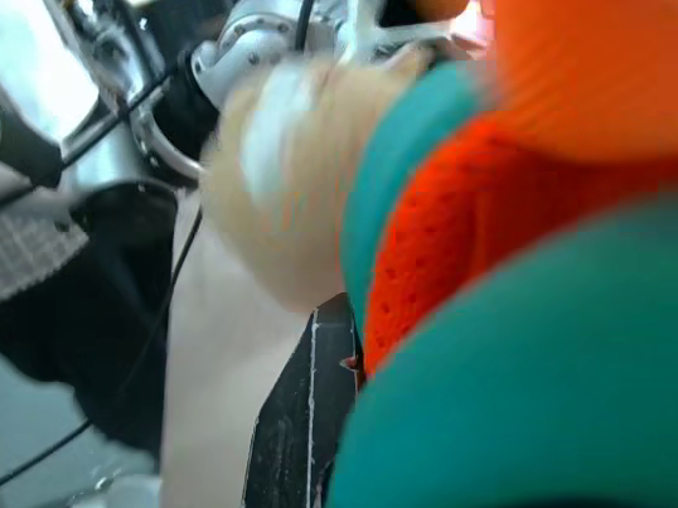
<question>More than 9 cm between the camera and point 575,77?
A) No B) Yes</question>
<answer>A</answer>
<question>How far from the camera would you say point 483,417 is?
A) 4 cm B) 3 cm C) 7 cm D) 5 cm</question>
<answer>D</answer>
<question>quick check: point 129,206 or point 308,366 closer to cam?
A) point 308,366 B) point 129,206</question>
<answer>A</answer>
<question>From point 129,206, how far is point 308,366?
A) 58 cm B) 30 cm</question>
<answer>B</answer>
